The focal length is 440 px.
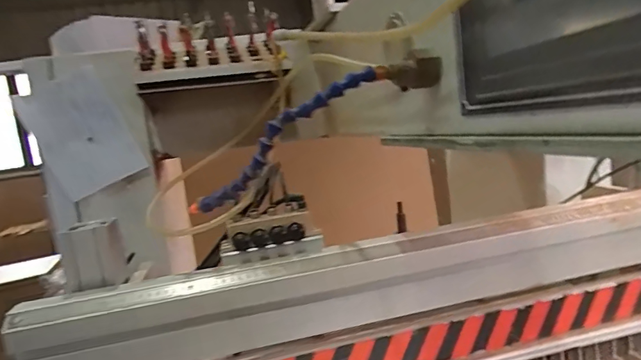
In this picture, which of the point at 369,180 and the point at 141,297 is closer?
the point at 141,297

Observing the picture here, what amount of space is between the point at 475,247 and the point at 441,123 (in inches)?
10.34

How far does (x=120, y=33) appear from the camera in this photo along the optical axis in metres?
0.872

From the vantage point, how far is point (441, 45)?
1.317 feet

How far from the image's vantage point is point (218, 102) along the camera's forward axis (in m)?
0.845

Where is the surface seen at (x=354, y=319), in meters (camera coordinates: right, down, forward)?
(0.044, 0.184, 0.586)

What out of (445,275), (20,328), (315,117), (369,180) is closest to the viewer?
(20,328)

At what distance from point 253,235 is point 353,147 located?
1.249 ft

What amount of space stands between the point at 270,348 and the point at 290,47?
1.899ft

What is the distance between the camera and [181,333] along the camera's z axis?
0.540m

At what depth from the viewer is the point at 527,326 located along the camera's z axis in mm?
640

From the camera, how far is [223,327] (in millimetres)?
551

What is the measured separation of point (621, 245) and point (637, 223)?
0.050 metres

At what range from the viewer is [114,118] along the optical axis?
2.604 feet

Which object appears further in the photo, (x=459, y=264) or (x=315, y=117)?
(x=315, y=117)

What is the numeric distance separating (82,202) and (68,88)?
0.658ft

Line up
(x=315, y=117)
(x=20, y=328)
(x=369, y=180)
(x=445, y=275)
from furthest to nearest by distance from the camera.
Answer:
1. (x=369, y=180)
2. (x=315, y=117)
3. (x=445, y=275)
4. (x=20, y=328)

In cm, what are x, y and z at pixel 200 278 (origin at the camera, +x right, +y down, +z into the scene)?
(-15.3, 12.5, 56.4)

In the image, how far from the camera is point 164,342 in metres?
0.537

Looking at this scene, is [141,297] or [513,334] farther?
[513,334]

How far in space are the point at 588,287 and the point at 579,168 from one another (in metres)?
0.386

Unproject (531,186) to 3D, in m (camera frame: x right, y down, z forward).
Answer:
(0.450, 0.014, 0.949)

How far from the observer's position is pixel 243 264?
1.935ft
